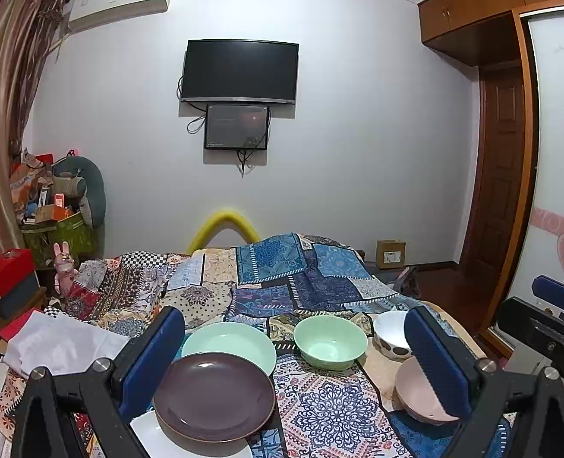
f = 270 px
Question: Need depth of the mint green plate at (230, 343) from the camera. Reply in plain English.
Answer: The distance from the camera to the mint green plate at (230, 343) comes out to 0.50m.

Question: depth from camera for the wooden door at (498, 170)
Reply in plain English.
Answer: The camera is separated from the wooden door at (498, 170) by 1.61m.

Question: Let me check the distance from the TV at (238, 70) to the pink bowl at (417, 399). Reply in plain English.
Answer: As the crow flies, the TV at (238, 70) to the pink bowl at (417, 399) is 1.74m.

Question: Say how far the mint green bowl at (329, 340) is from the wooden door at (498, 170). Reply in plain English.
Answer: The segment joining the mint green bowl at (329, 340) and the wooden door at (498, 170) has a length of 2.14m.

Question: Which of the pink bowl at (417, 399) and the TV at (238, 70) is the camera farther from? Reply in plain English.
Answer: Between the pink bowl at (417, 399) and the TV at (238, 70), the more distant from the lens is the TV.

